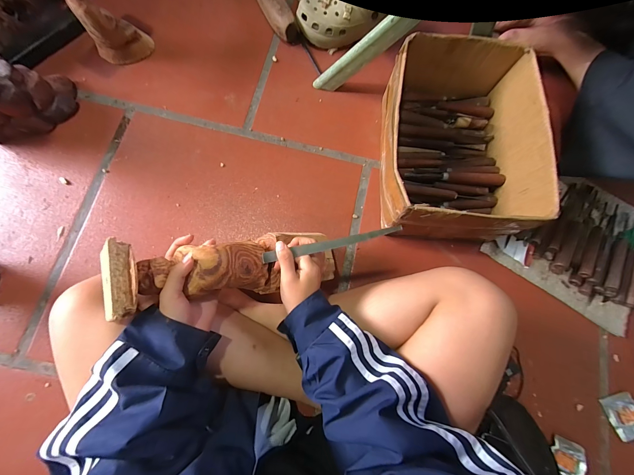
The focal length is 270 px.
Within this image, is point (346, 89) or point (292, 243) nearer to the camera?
point (292, 243)

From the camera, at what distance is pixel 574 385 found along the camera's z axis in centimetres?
50.5

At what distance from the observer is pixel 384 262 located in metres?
0.527

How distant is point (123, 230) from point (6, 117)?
0.988 feet

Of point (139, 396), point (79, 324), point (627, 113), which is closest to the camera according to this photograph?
point (139, 396)

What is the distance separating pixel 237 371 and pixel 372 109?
566 mm

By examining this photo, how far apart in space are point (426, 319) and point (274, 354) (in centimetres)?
21.7

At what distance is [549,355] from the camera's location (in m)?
0.510

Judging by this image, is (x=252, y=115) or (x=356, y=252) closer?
(x=356, y=252)

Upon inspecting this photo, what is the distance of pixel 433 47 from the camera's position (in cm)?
49.5

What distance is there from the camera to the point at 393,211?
1.475 ft

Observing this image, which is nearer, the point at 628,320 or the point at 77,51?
the point at 628,320

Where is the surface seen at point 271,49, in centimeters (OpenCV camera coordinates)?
(-10.8, -44.1, 63.9)

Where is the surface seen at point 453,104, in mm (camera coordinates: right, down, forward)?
(279, -271, 556)

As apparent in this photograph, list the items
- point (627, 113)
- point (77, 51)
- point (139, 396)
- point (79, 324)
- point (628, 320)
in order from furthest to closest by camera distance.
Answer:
point (77, 51), point (628, 320), point (627, 113), point (79, 324), point (139, 396)

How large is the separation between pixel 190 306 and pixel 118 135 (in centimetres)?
45.9

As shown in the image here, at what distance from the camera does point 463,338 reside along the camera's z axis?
0.326m

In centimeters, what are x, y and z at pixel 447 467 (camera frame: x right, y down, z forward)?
(12.9, 22.7, 26.9)

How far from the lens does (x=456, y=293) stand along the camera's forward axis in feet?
1.145

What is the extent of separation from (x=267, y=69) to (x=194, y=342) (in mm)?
598

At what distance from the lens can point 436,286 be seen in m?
0.366

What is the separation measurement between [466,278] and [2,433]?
0.756 metres

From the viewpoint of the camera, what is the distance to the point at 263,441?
344mm
